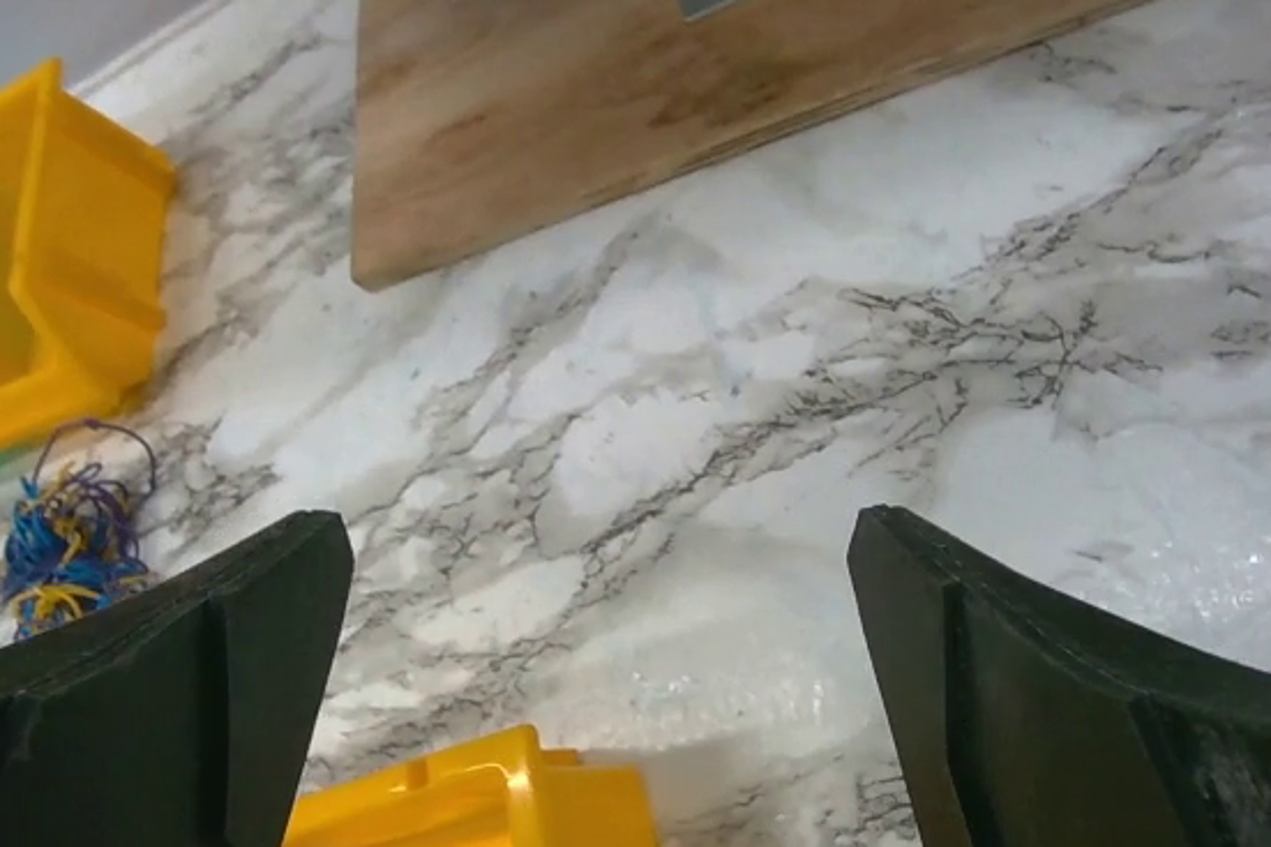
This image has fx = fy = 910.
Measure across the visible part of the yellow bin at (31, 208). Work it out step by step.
Real span ≈ 18.7 cm
Opposite edges: (32, 72), (32, 437)
Apparent span = 437 − 72 = 365 px
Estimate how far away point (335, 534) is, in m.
0.143
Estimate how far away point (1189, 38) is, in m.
0.283
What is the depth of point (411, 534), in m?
0.360
